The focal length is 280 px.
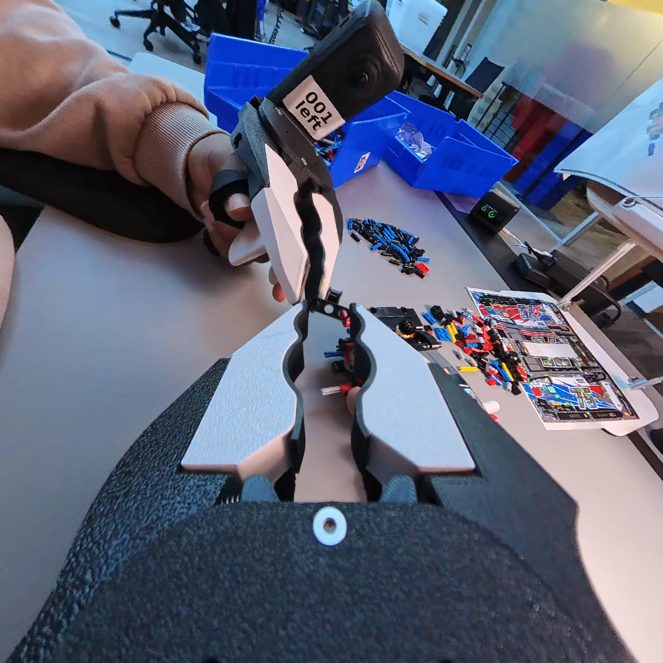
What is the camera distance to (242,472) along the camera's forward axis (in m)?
0.063

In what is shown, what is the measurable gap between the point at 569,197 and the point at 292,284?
6.553 meters

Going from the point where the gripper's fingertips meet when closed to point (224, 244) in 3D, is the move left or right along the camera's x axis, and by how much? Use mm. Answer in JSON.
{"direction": "left", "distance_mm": 86}

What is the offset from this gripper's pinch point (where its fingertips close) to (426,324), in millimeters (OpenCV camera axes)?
(108, 7, 165)

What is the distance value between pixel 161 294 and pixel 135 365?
0.209 ft

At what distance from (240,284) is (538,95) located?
18.373 ft

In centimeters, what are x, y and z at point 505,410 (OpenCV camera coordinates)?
(17.6, 7.9, 28.0)

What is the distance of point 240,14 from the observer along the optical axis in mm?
2156

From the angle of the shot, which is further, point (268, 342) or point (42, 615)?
point (268, 342)

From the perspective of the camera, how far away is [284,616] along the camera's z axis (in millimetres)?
40

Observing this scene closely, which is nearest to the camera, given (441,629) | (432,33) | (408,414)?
(441,629)

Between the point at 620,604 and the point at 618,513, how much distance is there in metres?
0.080

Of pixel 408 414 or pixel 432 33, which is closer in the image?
pixel 408 414

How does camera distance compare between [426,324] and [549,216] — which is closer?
[426,324]

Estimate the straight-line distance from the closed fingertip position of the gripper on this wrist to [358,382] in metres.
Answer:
0.076

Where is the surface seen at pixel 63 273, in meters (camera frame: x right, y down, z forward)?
(-0.193, -0.042, 0.200)

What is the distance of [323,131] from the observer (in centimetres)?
21.8

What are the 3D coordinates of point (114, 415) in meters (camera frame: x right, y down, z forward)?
(-0.125, 0.049, 0.160)

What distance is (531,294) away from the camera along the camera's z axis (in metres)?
0.465

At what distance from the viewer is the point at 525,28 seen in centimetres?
387.4

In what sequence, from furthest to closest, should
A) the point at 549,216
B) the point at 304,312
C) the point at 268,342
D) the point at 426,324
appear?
the point at 549,216 → the point at 426,324 → the point at 304,312 → the point at 268,342

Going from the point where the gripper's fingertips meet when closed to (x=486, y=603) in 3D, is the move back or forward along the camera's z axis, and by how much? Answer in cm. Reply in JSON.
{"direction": "back", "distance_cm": 11.1}

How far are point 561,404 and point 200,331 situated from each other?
15.16 inches

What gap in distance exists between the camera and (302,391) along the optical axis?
212 mm

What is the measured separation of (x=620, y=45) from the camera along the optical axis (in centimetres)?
306.5

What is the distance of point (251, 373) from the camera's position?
89 mm

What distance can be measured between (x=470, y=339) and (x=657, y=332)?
3759 mm
